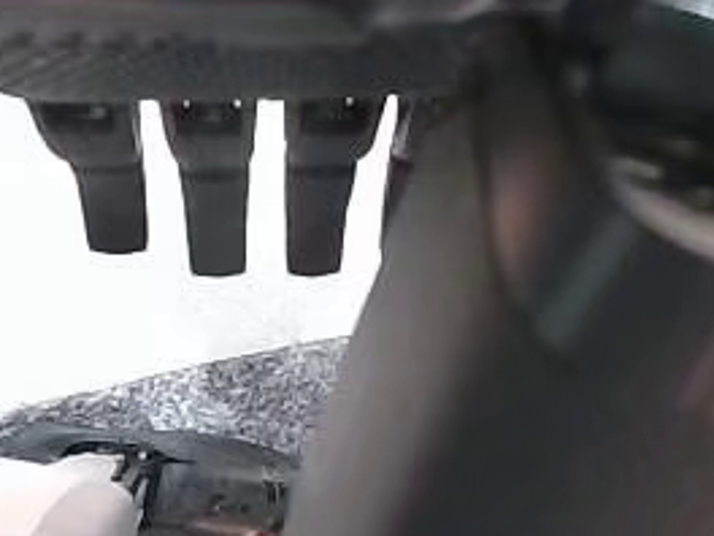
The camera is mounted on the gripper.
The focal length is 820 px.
How far do you reckon the spot at (193, 9) is from the spot at (404, 4)?
a: 117 millimeters b: 59 millimeters c: 30 millimeters d: 15 millimeters
d
Compute the depth of the spot at (193, 9) in camera coordinates.
a: 58 millimeters b: 41 millimeters
a
Between the spot at (396, 90) and the spot at (461, 33), what's the distance, in mm? Roughly is fine.
14 millimeters
How far are the spot at (563, 342) and the spot at (63, 299) from each other?
a: 506 millimeters b: 199 millimeters c: 318 millimeters
a
